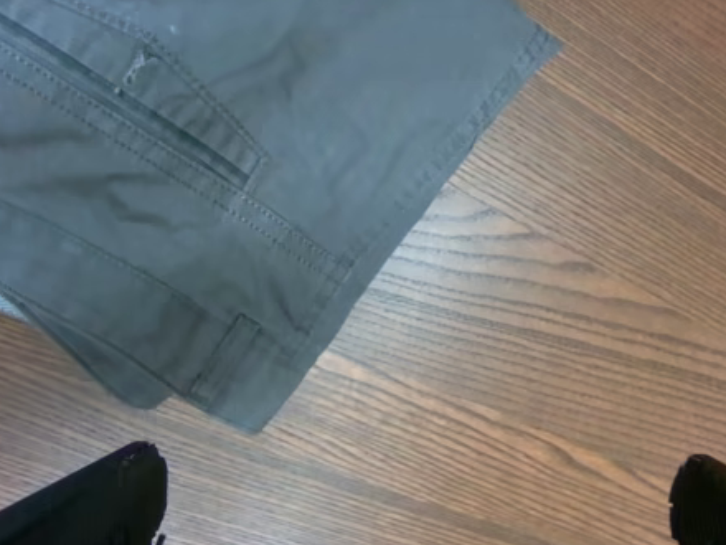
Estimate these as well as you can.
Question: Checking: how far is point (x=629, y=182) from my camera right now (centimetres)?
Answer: 35 centimetres.

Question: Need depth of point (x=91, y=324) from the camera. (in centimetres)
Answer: 25 centimetres.

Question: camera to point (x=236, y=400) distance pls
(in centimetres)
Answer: 26 centimetres.

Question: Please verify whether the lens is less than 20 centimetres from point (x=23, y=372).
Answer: No.

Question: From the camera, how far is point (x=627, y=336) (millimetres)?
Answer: 365 millimetres.

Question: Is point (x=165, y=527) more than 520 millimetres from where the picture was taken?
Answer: No.

